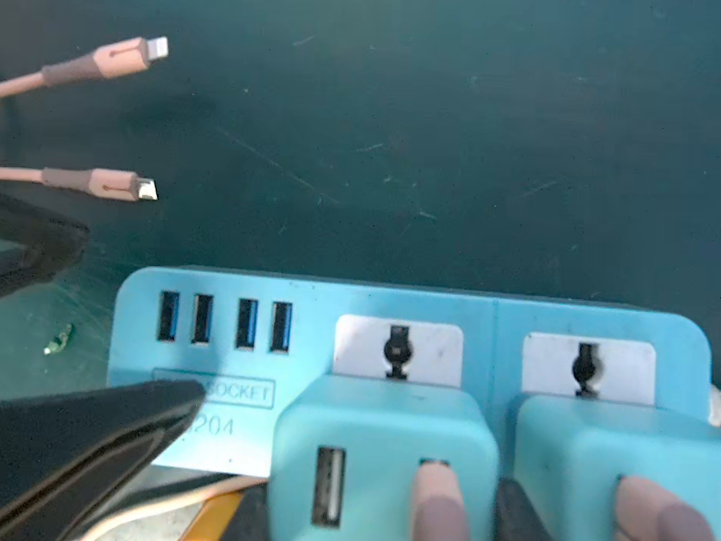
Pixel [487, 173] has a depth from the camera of 17 centimeters.
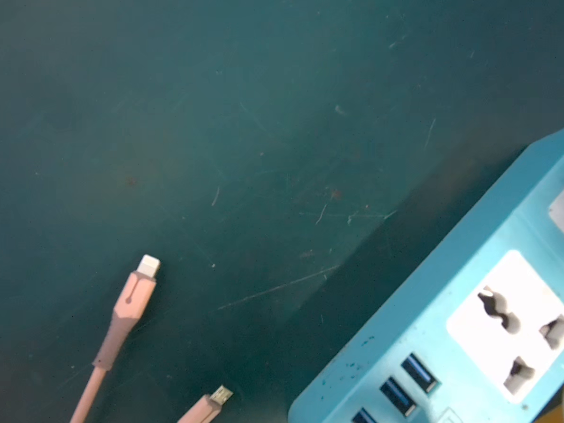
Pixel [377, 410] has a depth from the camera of 9 centimeters.
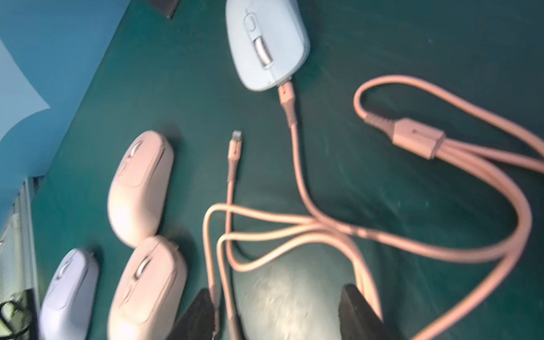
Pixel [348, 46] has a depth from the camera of 18 centimeters.
